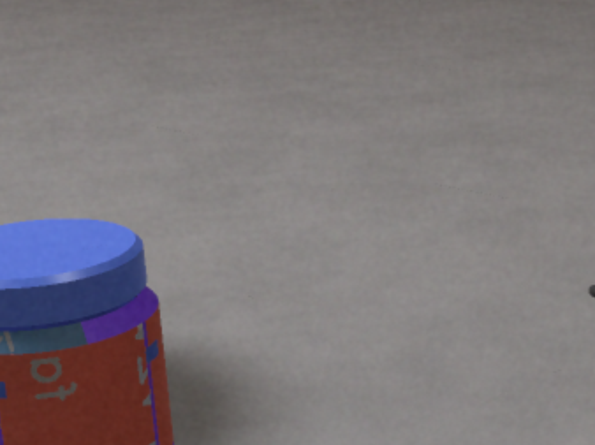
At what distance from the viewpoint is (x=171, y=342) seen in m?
0.628

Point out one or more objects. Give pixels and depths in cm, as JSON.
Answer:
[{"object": "jar", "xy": [53, 405], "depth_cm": 40.3}]

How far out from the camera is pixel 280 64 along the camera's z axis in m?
1.256

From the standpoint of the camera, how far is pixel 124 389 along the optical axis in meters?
0.412

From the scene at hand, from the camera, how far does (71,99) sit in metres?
1.156

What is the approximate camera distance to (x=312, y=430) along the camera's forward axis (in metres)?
0.530
